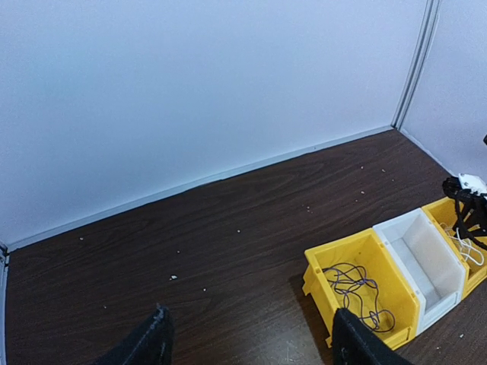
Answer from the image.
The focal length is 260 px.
[request] Which of the image's two halves, right or left, should you print if you want the part of the yellow bin at pixel (362, 249) in the print?
(a) right (b) left
[reply] (a) right
[request] To hold on to the white bin at pixel (430, 266) with a single half-width crop, which side should I cut away, left or right?
(a) right (b) left
[reply] (b) left
